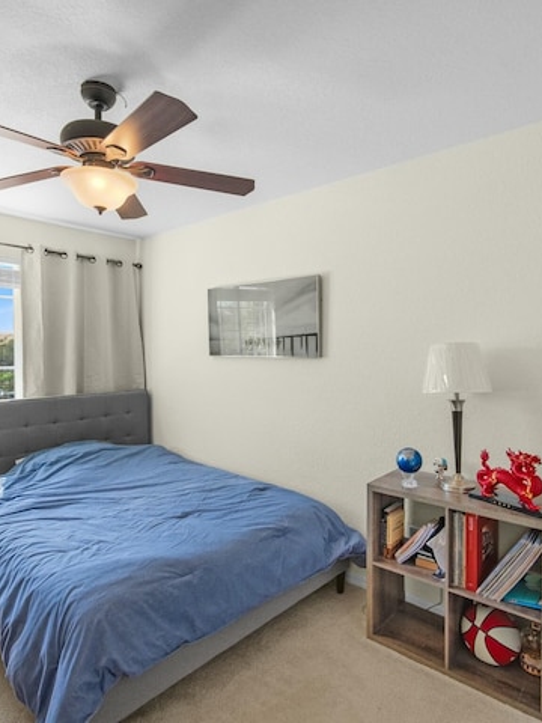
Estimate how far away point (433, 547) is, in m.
2.21
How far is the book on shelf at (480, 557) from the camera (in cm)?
206.1
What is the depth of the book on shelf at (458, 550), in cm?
210.0
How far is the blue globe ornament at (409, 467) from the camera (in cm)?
227.7
